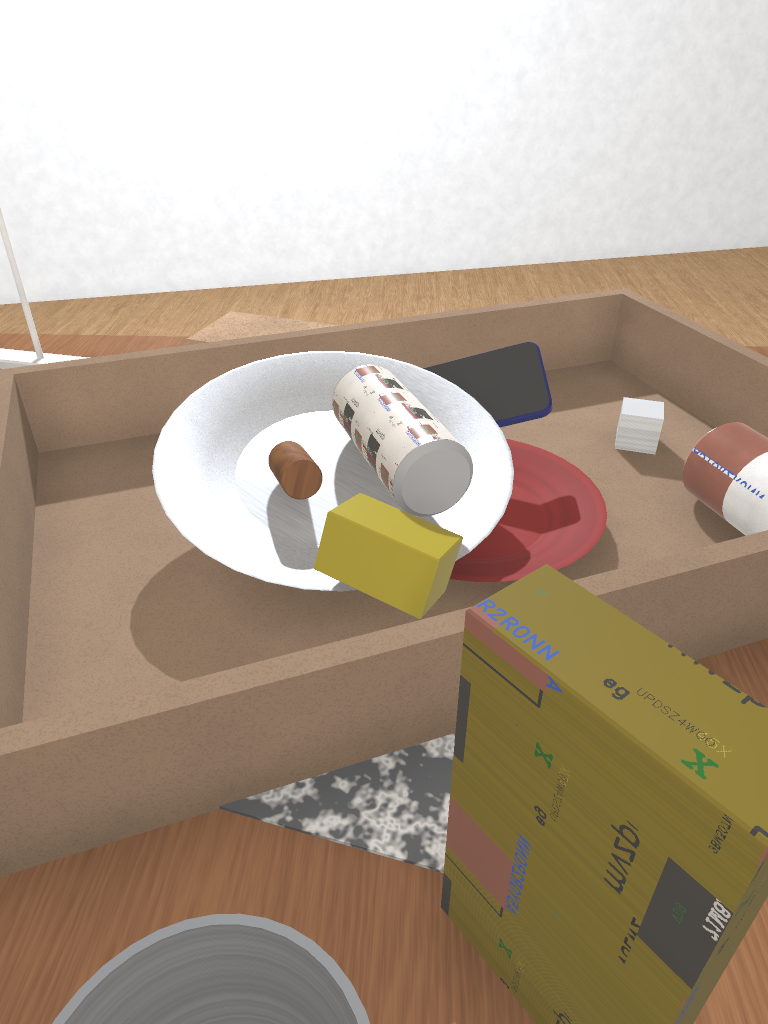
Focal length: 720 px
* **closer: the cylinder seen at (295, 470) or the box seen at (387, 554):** The box.
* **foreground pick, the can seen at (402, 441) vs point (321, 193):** The can seen at (402, 441).
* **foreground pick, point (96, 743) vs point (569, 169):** Point (96, 743).
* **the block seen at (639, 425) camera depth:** 59.8 centimetres.
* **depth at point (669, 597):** 37.5 centimetres.
